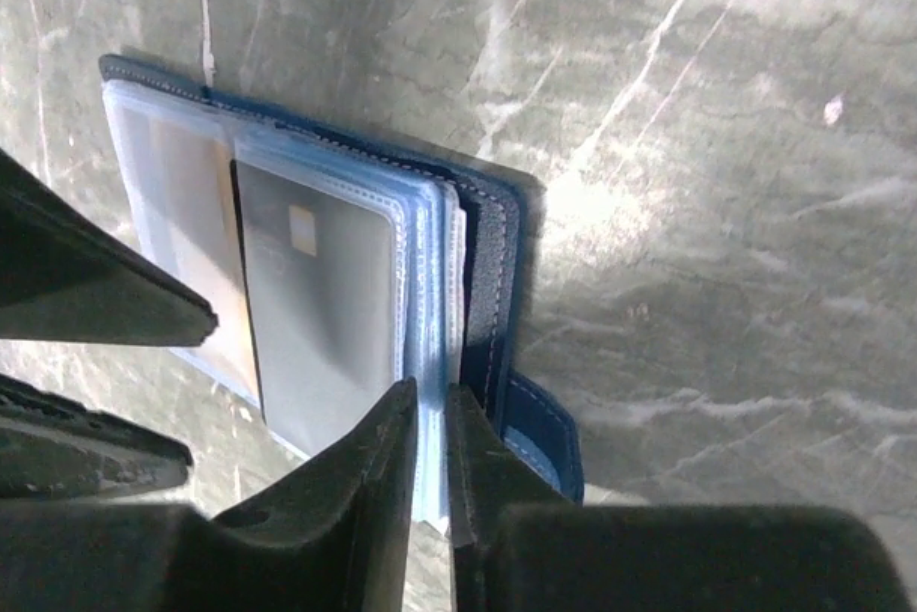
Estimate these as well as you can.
Horizontally speaking, is the blue wallet at [533, 422] right of the tool tip? (yes/no)
Answer:
Yes
